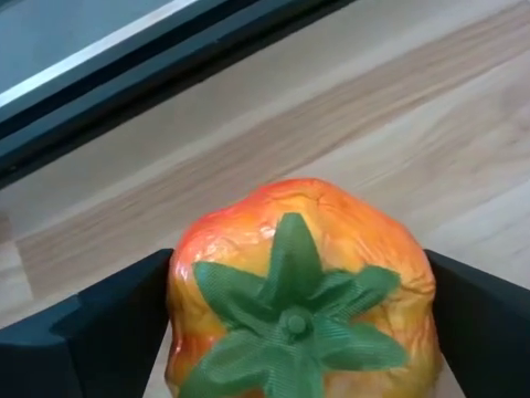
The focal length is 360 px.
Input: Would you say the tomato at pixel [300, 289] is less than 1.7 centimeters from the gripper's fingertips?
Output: No
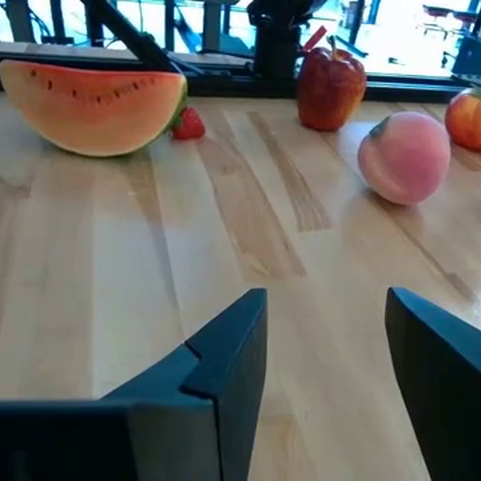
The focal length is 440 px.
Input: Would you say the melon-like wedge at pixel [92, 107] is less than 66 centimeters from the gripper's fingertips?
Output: Yes
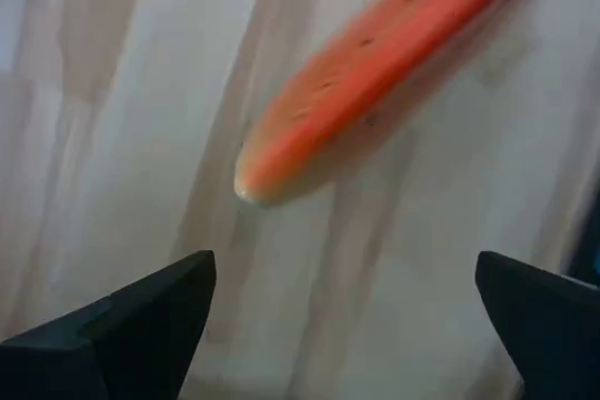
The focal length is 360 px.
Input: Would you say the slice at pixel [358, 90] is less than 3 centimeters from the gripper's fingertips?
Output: No
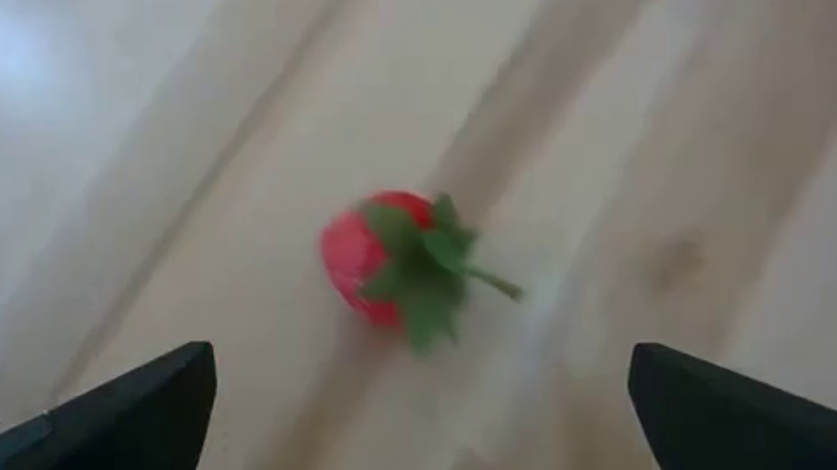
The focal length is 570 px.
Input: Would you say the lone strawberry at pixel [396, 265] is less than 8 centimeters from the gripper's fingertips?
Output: Yes
